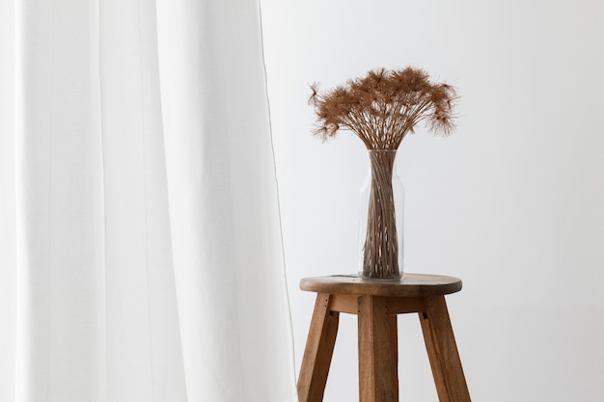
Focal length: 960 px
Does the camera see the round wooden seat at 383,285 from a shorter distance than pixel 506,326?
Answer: yes
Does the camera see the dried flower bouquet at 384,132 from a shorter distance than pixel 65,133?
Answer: no
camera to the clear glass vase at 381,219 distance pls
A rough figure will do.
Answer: 1.9 meters
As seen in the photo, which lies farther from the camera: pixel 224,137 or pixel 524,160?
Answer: pixel 524,160
